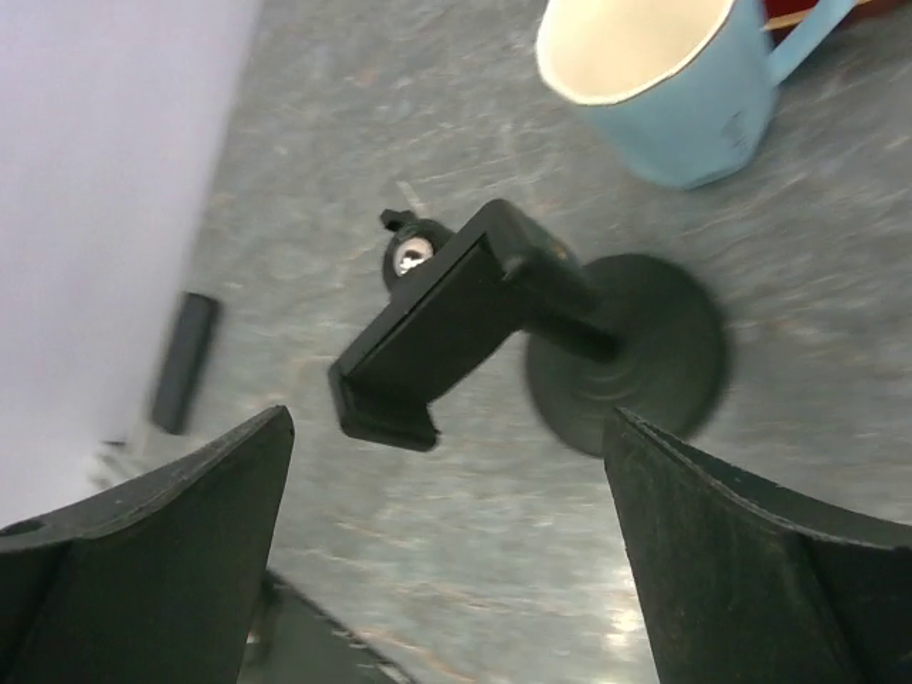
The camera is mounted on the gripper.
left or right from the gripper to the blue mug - Right
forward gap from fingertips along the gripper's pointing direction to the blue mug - 0.121 metres
